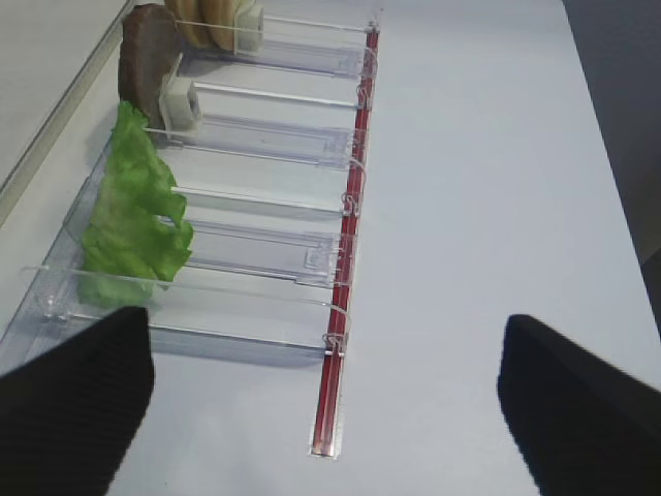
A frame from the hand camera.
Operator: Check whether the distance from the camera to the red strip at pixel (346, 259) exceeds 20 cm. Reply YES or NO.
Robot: YES.
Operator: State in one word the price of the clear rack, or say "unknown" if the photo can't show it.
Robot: Unknown
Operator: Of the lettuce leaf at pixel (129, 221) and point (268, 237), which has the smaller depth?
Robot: The lettuce leaf at pixel (129, 221).
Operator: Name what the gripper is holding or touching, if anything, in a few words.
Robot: Nothing, the gripper is empty
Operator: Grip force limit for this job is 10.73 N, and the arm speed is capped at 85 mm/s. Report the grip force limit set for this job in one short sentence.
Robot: The grip force limit is 10.73 N.
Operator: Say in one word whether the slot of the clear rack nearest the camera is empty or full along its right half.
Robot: Empty
